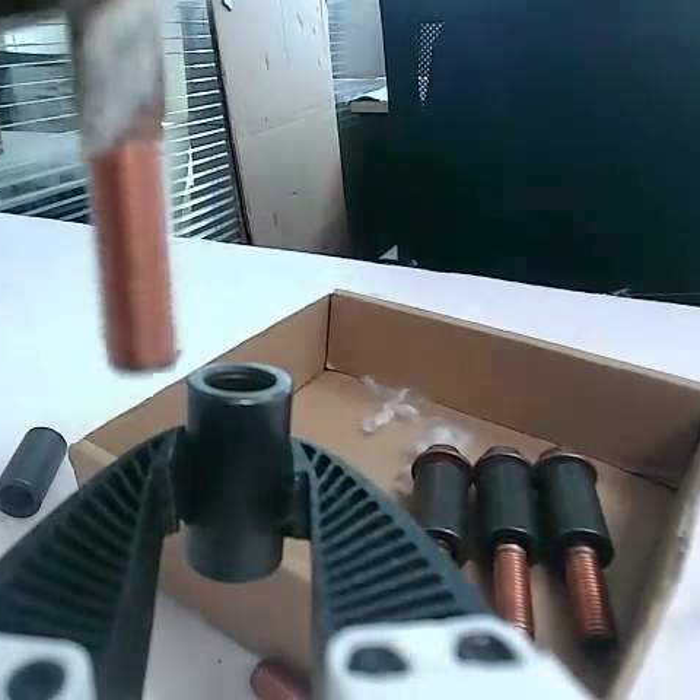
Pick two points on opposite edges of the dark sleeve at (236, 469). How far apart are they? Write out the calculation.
Physical span ≈ 4.3 cm
Endpoints: (236, 363), (236, 582)
Apparent span = 582 - 363 = 219 px
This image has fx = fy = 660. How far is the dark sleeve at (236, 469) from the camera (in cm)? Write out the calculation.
Depth = focal length · physical span / apparent span = 660 · 4.3 / 219 = 13.0 cm
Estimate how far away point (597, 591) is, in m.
0.184
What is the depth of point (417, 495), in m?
0.221
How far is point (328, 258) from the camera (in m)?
0.509
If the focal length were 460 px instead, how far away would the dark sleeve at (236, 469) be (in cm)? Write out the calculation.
Depth = focal length · physical span / apparent span = 460 · 4.3 / 219 = 9.0 cm
